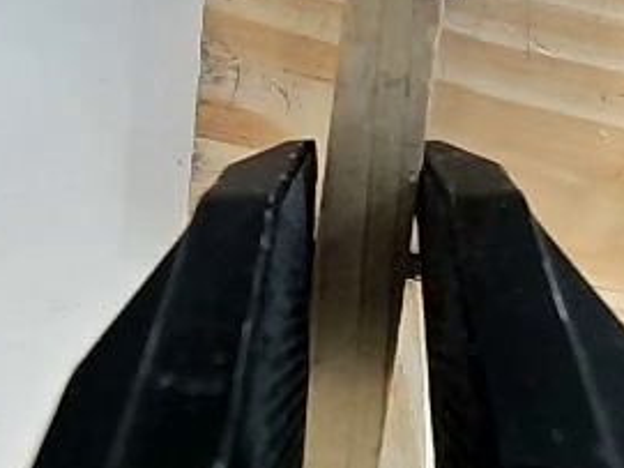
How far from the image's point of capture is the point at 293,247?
0.084m

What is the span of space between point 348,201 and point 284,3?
0.108m

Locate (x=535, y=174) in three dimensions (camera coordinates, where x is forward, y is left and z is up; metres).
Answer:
(0.180, -0.059, 0.016)

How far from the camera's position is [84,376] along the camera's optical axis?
2.58 inches

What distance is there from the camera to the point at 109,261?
0.740ft

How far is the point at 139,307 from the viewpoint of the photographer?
67mm

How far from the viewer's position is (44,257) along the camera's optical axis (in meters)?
0.228

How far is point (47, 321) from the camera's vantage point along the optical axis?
0.236 m

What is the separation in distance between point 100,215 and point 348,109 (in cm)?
14.7

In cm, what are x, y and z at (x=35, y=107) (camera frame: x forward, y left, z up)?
(21.0, 8.2, 3.8)

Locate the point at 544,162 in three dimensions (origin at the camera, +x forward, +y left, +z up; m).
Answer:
(0.179, -0.061, 0.019)

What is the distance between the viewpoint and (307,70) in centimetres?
18.9

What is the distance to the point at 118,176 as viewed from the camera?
0.214 meters

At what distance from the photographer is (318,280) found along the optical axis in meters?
0.094

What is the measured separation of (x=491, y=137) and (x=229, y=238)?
0.406 feet

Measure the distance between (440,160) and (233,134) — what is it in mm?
118

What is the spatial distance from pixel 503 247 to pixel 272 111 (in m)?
0.135

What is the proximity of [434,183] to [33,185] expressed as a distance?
0.168m
